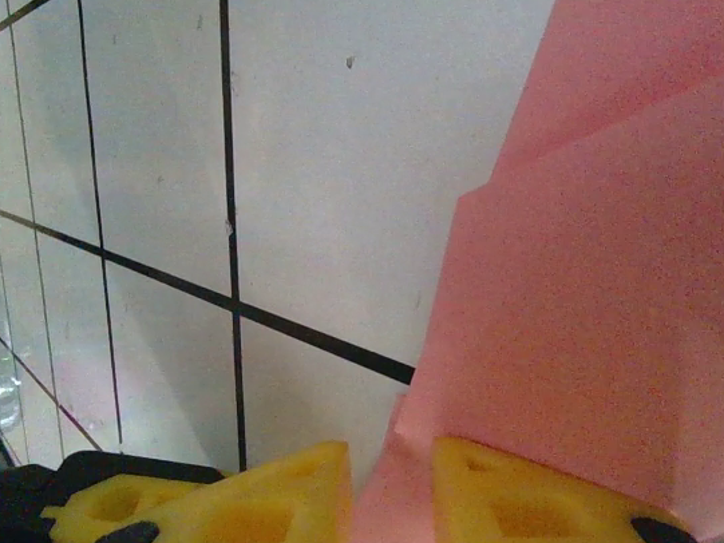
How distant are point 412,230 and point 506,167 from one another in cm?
2.1

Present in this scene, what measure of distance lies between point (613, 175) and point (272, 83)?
7.8 cm

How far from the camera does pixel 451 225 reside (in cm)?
8.6

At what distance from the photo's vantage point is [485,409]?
0.273 ft

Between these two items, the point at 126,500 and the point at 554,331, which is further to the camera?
the point at 126,500

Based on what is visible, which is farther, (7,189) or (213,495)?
(7,189)

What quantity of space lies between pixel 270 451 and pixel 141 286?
83mm

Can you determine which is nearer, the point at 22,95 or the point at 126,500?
the point at 126,500

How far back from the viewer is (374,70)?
0.09m

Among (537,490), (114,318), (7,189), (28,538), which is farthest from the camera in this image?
(7,189)

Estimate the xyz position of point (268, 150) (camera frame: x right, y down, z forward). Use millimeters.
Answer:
(-21, -27, 121)

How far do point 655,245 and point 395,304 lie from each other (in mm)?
47

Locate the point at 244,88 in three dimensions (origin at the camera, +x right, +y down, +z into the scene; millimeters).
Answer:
(-28, -43, 124)

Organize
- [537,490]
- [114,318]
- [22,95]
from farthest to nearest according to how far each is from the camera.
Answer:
[22,95] → [114,318] → [537,490]

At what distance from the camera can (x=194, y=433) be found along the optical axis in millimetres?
173

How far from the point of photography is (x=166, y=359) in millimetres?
180

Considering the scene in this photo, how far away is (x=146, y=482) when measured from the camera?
0.13 m

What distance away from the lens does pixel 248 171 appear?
0.420 feet

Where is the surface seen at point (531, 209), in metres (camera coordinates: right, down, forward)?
(0.024, -0.009, 0.074)

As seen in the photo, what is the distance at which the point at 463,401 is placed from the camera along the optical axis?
0.283ft

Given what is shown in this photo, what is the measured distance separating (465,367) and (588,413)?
21 mm

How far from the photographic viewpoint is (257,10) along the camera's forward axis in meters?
0.12
